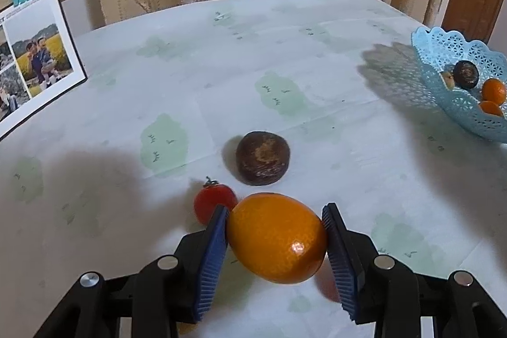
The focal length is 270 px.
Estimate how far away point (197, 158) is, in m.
0.213
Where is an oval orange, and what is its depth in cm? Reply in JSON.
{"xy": [277, 239], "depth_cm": 9.8}
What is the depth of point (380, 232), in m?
0.174
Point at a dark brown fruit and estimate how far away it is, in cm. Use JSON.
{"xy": [263, 157], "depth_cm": 19.1}
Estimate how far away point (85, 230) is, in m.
0.159
